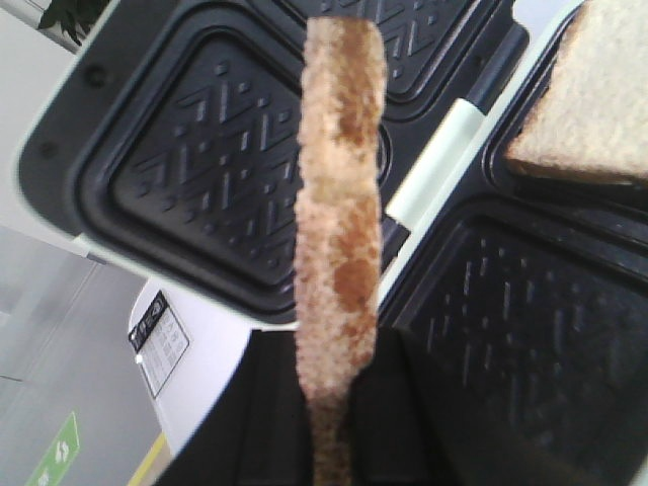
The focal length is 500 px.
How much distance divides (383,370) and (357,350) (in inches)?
0.41

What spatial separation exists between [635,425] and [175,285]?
197mm

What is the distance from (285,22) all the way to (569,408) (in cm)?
20.4

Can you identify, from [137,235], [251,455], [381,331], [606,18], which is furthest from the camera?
[606,18]

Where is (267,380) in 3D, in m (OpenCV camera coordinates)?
(-0.011, 0.031, 0.104)

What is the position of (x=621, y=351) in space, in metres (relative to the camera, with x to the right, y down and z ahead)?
(0.114, 0.046, 0.191)

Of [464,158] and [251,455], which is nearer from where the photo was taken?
[251,455]

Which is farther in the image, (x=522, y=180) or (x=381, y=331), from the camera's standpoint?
(x=522, y=180)

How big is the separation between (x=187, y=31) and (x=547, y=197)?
0.181 m

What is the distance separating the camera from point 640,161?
20.6 centimetres

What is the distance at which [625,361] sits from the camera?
0.189 m

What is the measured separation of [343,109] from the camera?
0.092 meters

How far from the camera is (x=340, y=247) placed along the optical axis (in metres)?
0.096

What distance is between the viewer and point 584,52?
249 millimetres

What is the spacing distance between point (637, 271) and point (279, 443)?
0.569 feet

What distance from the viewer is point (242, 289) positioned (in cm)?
25.7

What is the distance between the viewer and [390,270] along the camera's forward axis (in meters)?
0.284

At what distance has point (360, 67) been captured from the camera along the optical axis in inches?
3.63

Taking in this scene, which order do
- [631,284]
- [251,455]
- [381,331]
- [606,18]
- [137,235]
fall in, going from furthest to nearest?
[606,18]
[137,235]
[631,284]
[381,331]
[251,455]

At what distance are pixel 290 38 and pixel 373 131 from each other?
0.515 ft

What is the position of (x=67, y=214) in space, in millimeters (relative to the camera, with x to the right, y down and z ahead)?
(-108, -7, 215)

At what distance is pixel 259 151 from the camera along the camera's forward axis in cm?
24.2

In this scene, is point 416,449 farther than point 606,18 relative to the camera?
No
